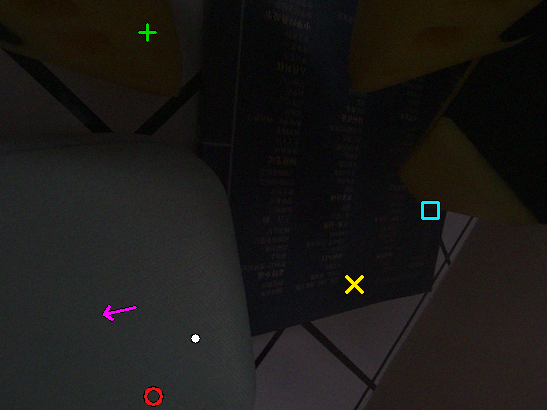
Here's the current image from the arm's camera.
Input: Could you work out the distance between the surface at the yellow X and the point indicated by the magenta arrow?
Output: 0.105 m
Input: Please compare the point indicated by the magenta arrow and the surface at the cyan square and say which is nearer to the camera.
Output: The point indicated by the magenta arrow
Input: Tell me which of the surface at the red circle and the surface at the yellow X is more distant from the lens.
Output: The surface at the yellow X
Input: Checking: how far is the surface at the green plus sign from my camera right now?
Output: 0.069 m
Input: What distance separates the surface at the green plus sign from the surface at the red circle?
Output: 0.076 m
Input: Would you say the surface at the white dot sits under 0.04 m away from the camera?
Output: No
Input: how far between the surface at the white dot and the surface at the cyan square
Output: 0.135 m
